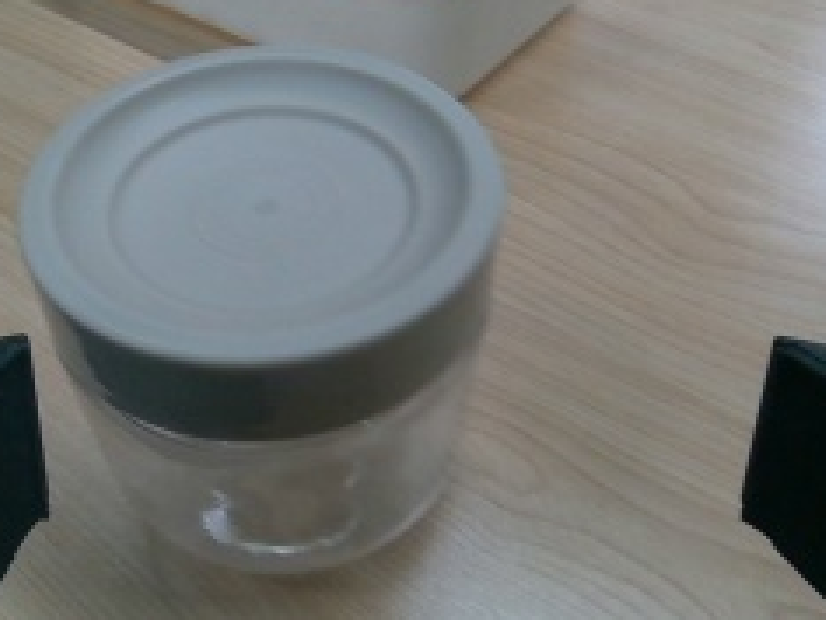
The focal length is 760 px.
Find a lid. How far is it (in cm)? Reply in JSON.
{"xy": [267, 197], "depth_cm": 12.8}
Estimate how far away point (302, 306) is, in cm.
11.1
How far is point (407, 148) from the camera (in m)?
0.131
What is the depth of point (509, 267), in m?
0.229
